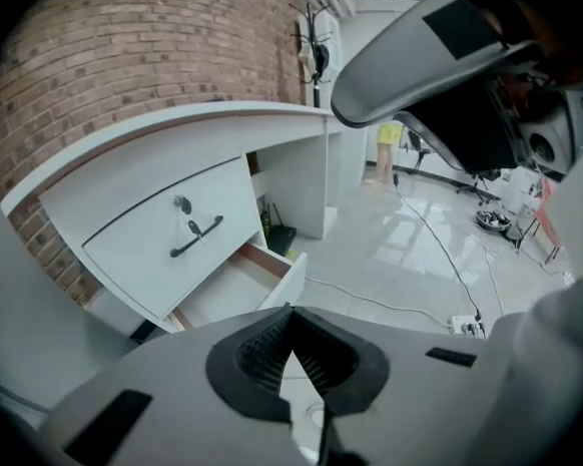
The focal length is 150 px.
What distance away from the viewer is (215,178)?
0.793 feet

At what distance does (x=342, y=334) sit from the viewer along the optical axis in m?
0.07

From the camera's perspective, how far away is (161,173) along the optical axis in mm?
162

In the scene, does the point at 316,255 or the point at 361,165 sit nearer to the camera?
the point at 316,255

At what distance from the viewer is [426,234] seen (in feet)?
3.21

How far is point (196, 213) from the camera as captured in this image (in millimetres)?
229

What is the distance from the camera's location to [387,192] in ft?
5.20

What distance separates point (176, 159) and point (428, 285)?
1.12 m

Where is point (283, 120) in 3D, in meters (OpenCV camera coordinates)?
(-0.021, -0.311, 0.363)

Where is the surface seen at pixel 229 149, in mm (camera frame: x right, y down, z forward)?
(-114, -154, 248)

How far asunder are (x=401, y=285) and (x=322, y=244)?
535 mm

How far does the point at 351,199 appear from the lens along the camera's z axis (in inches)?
57.86

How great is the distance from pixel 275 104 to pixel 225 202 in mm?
209

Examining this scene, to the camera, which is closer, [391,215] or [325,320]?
[325,320]

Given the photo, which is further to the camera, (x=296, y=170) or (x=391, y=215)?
(x=391, y=215)

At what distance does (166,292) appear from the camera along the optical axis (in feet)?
0.67

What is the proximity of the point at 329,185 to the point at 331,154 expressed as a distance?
24.6 cm

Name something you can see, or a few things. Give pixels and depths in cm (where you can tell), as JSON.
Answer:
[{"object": "key", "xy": [182, 205], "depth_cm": 18.6}, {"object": "dark handle", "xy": [197, 236]}]
